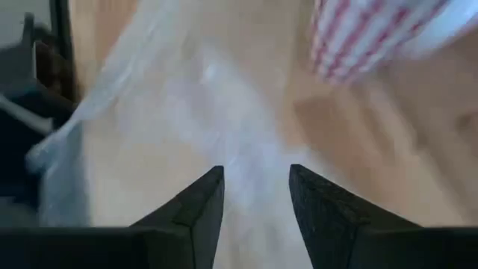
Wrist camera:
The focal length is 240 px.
The wrap at <225, 112> won't move. To reach it, does the red-and-white striped mug at <373, 30> go up or down in the image?
Down
Quick one: is the wrap at <225, 112> right or left of the gripper in the frame?
Left
Answer left or right: which side of the red-and-white striped mug at <373, 30> is the hand on in the photo?
Left
